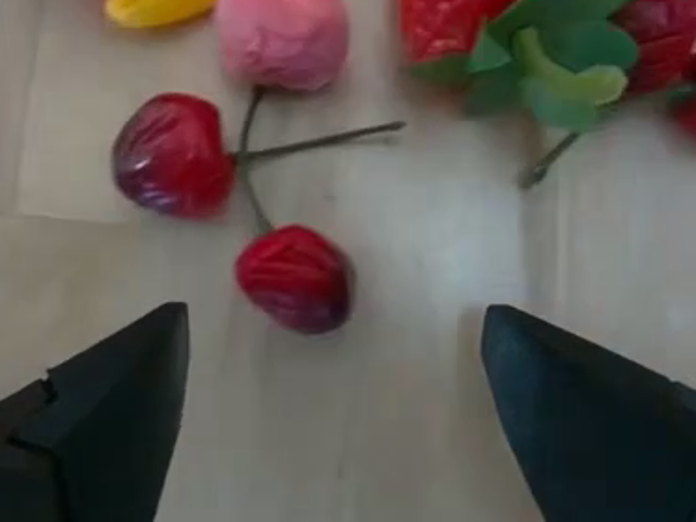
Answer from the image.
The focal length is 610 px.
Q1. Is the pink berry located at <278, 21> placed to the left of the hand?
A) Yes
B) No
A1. A) Yes

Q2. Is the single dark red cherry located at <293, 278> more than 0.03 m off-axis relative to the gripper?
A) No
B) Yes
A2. A) No

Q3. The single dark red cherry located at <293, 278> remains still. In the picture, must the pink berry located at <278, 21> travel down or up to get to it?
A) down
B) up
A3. A) down

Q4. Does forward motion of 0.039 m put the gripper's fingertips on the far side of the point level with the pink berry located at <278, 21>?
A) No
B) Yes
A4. B) Yes

